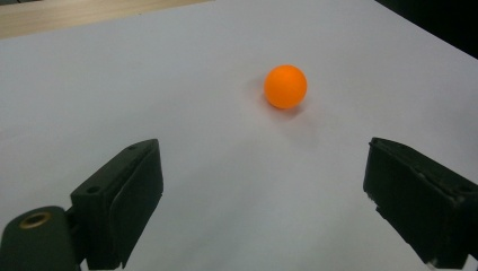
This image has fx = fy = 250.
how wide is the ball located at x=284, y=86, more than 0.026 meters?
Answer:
Yes.
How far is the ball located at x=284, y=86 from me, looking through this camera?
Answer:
8.5 inches.
